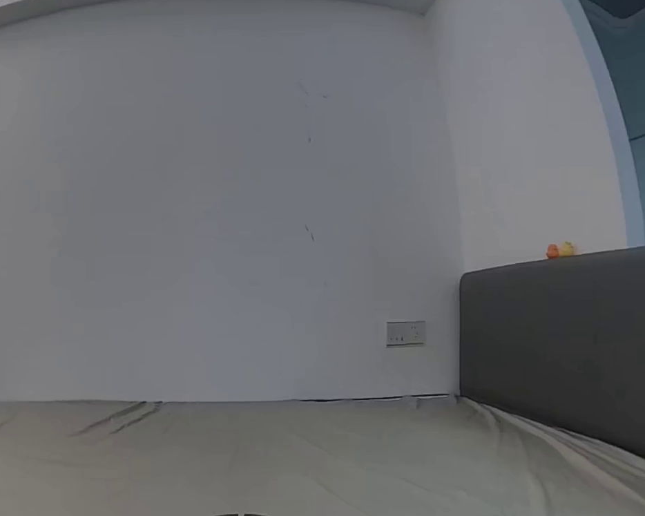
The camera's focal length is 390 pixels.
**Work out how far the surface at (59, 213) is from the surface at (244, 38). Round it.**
1.1 metres

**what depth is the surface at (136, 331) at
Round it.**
1.3 metres

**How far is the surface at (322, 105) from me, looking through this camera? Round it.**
1.6 metres

